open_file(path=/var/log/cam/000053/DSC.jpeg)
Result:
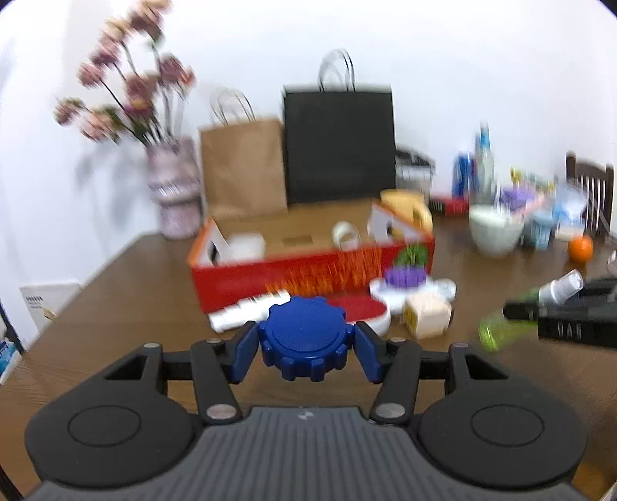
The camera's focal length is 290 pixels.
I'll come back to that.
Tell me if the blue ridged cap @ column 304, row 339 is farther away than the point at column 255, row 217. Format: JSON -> {"value": false}
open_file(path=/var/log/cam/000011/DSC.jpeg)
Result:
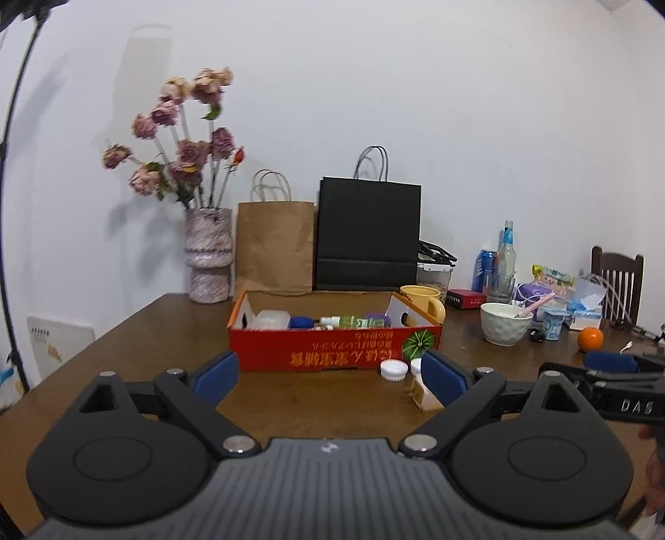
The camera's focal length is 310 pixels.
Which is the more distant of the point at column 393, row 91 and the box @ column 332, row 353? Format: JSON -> {"value": "point at column 393, row 91"}
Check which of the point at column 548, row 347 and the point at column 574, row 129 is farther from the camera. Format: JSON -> {"value": "point at column 574, row 129"}
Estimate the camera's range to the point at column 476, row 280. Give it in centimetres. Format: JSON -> {"value_cm": 89.7}
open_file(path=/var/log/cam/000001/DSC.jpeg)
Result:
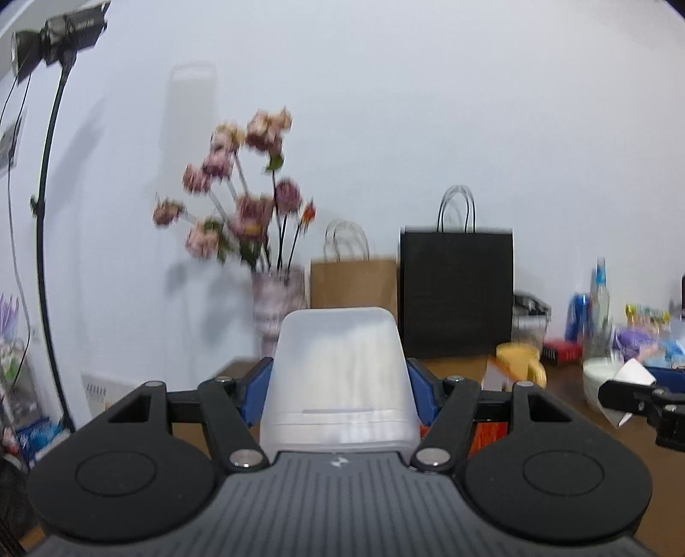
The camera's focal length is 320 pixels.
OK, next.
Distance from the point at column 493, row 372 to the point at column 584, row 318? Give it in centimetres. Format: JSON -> {"value_cm": 40.1}
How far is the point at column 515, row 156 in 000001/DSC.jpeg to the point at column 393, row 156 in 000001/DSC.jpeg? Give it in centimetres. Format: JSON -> {"value_cm": 33.5}
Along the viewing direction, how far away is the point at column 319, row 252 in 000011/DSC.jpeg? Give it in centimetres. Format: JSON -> {"value_cm": 75.3}
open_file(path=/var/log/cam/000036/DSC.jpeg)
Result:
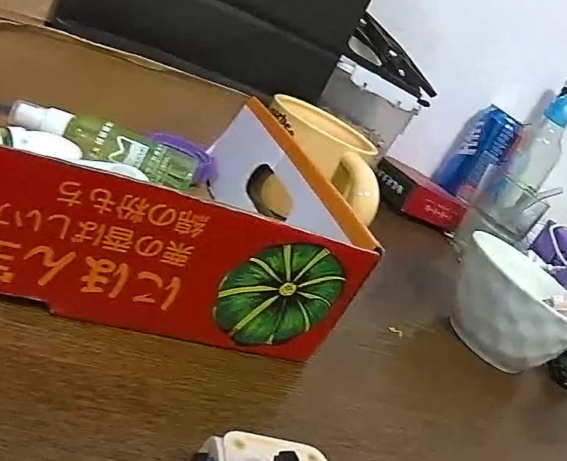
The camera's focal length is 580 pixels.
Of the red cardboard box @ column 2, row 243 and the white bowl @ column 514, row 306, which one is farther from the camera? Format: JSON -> {"value": "white bowl"}
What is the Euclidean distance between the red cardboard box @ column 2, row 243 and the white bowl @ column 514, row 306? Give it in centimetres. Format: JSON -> {"value_cm": 32.7}
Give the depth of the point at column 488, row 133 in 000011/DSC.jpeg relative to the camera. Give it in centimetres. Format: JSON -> {"value_cm": 82.9}
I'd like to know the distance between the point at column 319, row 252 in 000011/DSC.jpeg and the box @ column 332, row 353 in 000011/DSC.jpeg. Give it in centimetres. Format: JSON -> {"value_cm": 35.4}
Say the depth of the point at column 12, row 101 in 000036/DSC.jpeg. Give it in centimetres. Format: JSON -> {"value_cm": 38.1}
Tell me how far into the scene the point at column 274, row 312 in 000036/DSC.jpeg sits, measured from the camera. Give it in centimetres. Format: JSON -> {"value_cm": 26.2}
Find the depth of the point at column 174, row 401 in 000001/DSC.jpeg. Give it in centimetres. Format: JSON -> {"value_cm": 8.8}
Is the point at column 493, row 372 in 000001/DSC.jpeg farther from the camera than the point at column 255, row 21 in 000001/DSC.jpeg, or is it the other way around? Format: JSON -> {"value": "point at column 255, row 21 in 000001/DSC.jpeg"}
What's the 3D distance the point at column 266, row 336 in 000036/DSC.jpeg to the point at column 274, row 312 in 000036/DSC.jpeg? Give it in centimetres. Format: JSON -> {"value_cm": 1.5}
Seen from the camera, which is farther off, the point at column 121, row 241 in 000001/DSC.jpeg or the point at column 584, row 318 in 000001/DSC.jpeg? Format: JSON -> {"value": "point at column 121, row 241 in 000001/DSC.jpeg"}
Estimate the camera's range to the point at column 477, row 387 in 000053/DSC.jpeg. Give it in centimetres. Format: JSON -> {"value_cm": 6.2}
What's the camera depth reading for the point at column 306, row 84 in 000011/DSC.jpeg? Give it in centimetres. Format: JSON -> {"value_cm": 76.5}
